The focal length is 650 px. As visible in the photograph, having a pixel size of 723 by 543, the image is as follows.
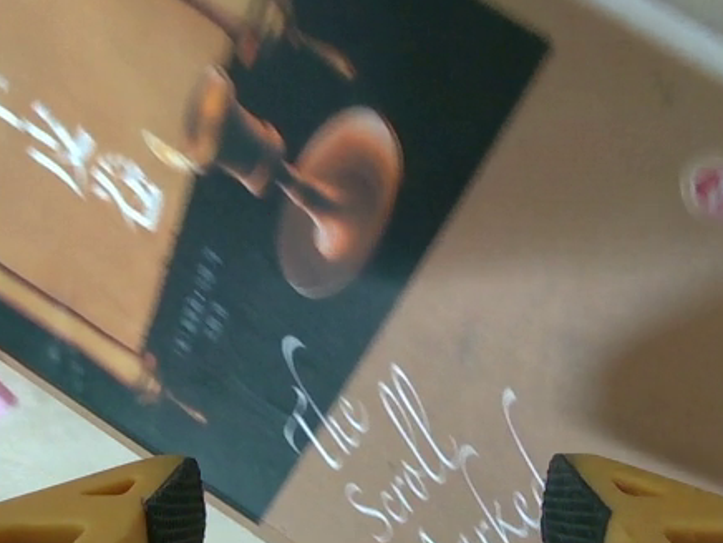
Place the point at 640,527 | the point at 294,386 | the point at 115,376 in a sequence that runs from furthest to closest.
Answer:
the point at 115,376 > the point at 294,386 > the point at 640,527

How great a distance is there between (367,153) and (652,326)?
4.7 cm

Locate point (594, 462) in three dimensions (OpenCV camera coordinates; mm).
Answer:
(31, 25, 87)

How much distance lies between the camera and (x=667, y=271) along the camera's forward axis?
8.3cm

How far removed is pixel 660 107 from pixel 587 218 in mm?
17

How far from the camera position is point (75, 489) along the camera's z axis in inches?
3.17

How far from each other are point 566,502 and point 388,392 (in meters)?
0.041

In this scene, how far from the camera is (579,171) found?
8.2 cm

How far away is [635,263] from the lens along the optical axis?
3.32 inches

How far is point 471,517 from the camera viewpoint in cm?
12.7

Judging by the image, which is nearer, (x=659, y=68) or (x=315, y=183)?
(x=659, y=68)

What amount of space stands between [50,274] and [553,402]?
0.359 ft

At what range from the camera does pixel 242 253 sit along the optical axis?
119 mm

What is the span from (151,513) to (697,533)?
6.2cm

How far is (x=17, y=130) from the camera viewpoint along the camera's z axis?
0.128 m

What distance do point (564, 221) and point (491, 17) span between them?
0.028m

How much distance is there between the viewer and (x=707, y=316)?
0.273ft

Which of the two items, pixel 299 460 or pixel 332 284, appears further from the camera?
pixel 299 460

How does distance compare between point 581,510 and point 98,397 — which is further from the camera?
point 98,397

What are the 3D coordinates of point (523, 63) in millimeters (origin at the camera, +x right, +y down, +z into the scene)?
(20, -25, 78)

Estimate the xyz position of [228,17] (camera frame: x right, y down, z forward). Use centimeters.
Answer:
(-2.0, -3.8, 9.6)

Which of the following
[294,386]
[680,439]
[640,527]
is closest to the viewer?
[640,527]

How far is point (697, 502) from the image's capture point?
0.076 metres
